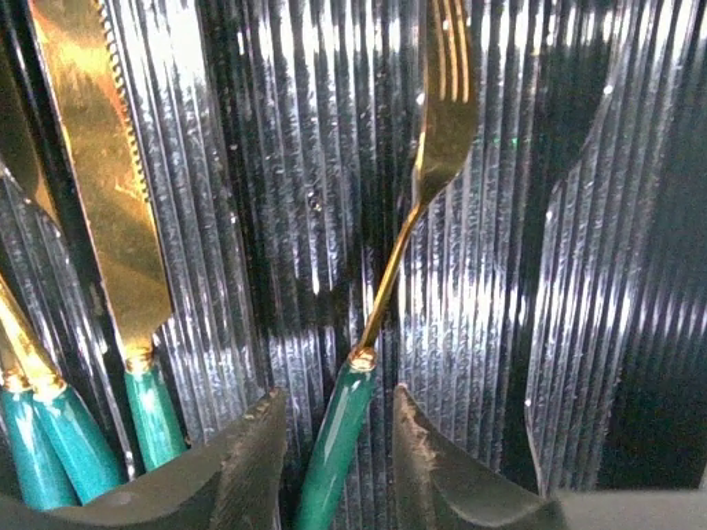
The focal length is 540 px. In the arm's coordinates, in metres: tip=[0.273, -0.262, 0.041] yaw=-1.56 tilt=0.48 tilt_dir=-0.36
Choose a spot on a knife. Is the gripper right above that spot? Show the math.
Knife: at (72, 30)
Spot straight below the gripper: (324, 355)
Offset right in the picture ≈ -0.055 m
Offset up in the picture ≈ 0.090 m
Picture right, in the arm's axes = (cos(yaw), sin(yaw)) = (cos(-1.56), sin(-1.56)) = (0.011, -1.000)
Picture up, in the arm's axes = (-sin(yaw), cos(yaw)) = (1.000, 0.011)
Move = offset right × picture right + offset up × picture up = -0.055 × (0.011, -1.000) + 0.090 × (1.000, 0.011) = (0.089, 0.056) m
Goal = tip + move = (0.273, -0.262) + (0.089, 0.056) = (0.362, -0.206) m
Distance to move = √(0.089² + 0.056²) = 0.105 m
Lined up (within 0.02 m)? 0.105 ≥ 0.02, so no
